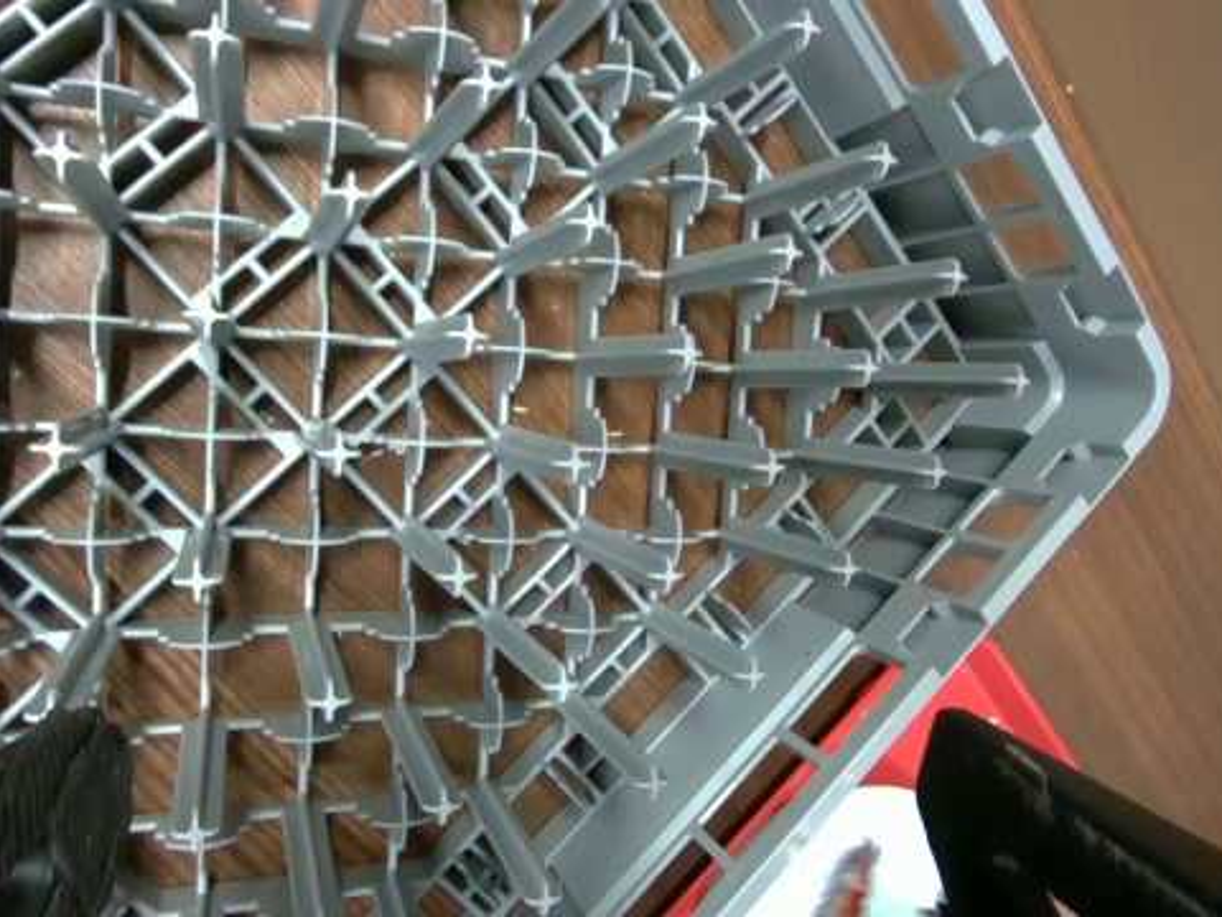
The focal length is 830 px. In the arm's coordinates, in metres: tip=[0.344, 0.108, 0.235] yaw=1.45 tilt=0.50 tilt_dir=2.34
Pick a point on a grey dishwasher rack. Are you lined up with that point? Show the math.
Grey dishwasher rack: at (350, 383)
Where the gripper would land: (324, 503)
Error right in the image: about 0.009 m
Error up in the image: about 0.046 m
Image right, in the arm's axes = (cos(yaw), sin(yaw)) = (cos(1.45), sin(1.45)) = (0.121, 0.993)
Image up, in the arm's axes = (-sin(yaw), cos(yaw)) = (-0.993, 0.121)
Move = error right * image right + error up * image up = 0.009 * (0.121, 0.993) + 0.046 * (-0.993, 0.121) = (-0.045, 0.015) m
Target = tip + move = (0.344, 0.108) + (-0.045, 0.015) = (0.299, 0.123) m
Distance to move = sqrt((-0.045)^2 + 0.015^2) = 0.047 m
Lined up (within 0.02 m)? 0.047 >= 0.02, so no
